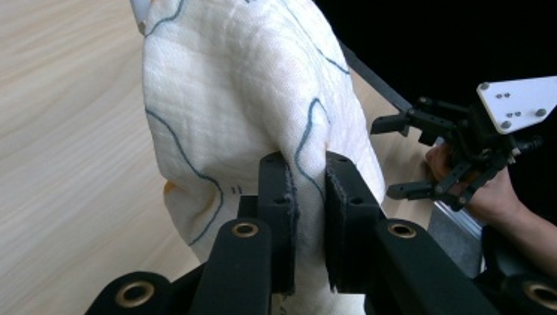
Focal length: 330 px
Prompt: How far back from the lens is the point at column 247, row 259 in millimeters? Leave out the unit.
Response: 62

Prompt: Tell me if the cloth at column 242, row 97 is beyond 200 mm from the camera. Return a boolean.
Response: False

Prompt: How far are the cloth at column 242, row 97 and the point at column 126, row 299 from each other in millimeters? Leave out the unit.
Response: 68

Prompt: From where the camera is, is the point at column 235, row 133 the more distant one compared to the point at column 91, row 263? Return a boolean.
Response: False

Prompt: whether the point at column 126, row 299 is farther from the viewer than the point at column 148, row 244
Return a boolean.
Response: False

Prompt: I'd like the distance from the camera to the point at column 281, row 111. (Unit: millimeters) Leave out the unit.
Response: 96

